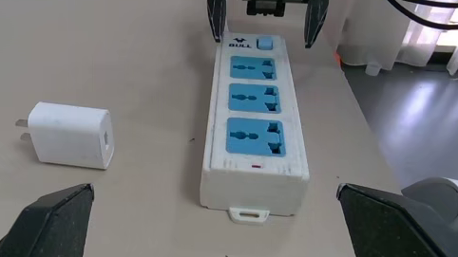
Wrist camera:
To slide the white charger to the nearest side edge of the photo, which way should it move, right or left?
left
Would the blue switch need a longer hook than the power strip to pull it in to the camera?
yes
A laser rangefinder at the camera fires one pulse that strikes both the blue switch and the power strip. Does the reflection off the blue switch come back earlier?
no
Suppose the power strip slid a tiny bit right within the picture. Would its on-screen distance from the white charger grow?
yes
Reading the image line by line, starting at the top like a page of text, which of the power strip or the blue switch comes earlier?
the blue switch
